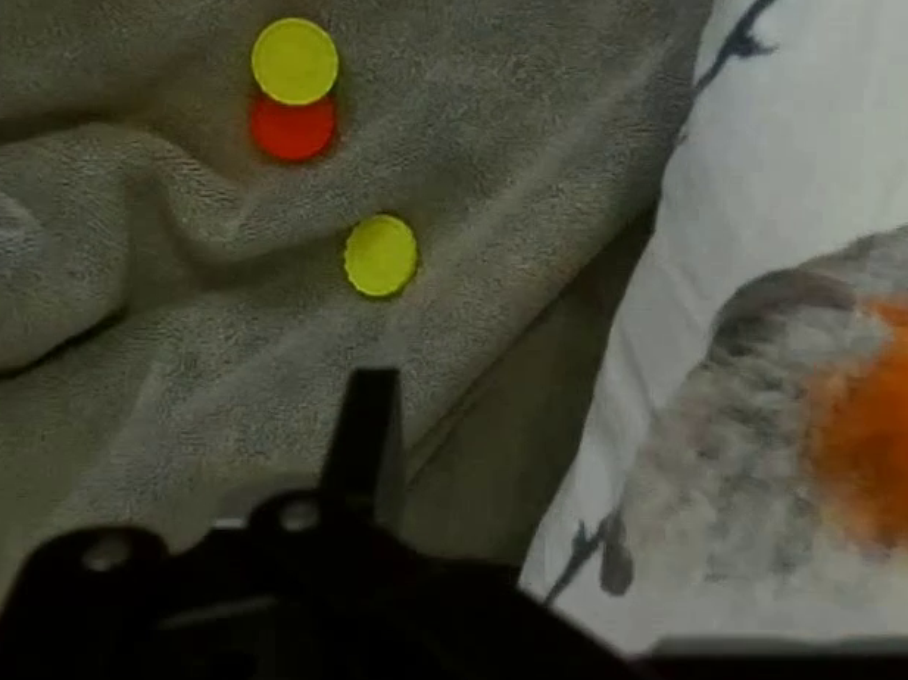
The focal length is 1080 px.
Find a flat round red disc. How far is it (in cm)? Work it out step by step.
Position in the image: (293, 130)
Opposite edges: (249, 131), (334, 129)
Size in pixels = sqrt((334 - 249)**2 + (131 - 129)**2) = 85 px
Real size ~ 3.3 cm
Distance from the camera = focal length * real size / size in pixels = 1080 * 3.3 / 85 = 41.9 cm
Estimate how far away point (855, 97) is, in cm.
25.5
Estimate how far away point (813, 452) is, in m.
0.25
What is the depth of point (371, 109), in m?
0.41
